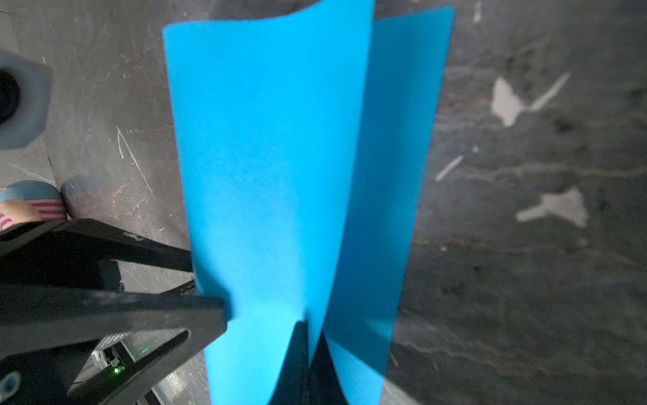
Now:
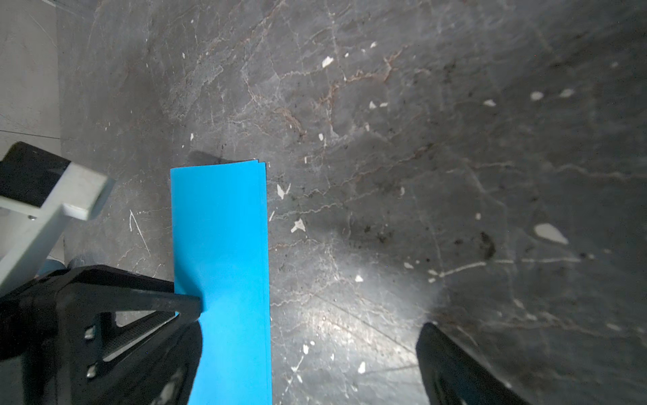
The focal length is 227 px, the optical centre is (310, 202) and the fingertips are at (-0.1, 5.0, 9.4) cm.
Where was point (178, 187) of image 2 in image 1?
[182, 77]
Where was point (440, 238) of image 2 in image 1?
out of view
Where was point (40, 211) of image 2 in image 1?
out of view
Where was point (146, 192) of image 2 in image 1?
[136, 97]
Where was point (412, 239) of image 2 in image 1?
out of view
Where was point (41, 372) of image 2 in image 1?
out of view
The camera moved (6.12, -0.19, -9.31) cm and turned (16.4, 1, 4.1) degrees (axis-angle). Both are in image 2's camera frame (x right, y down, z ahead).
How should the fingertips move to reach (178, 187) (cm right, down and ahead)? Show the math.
Same point in image 1: (182, 77)
Lens distortion: small, but non-square pixels can throw off triangulation
Depth ≈ 18.5 cm
Right of the camera = (x − centre x) × depth ÷ focal length = (178 − 310) × 18.5 ÷ 227 = -10.8 cm
Down from the camera = (y − centre y) × depth ÷ focal length = (187 − 202) × 18.5 ÷ 227 = -1.2 cm
From the fingertips = (right, down, depth) − fingertips = (-10.8, -1.2, 18.5) − (-0.1, 5.0, 9.4) = (-10.7, -6.2, 9.1) cm
Between the fingers? no
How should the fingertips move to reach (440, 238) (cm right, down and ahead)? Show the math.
Same point in image 1: out of view, so can't triangulate
Depth ≈ 10.0 cm
Right of the camera = (x − centre x) × depth ÷ focal length = (440 − 310) × 10.0 ÷ 227 = 5.7 cm
Down from the camera = (y − centre y) × depth ÷ focal length = (238 − 202) × 10.0 ÷ 227 = 1.6 cm
From the fingertips = (right, down, depth) − fingertips = (5.7, 1.6, 10.0) − (-0.1, 5.0, 9.4) = (5.8, -3.4, 0.6) cm
Between the fingers? no
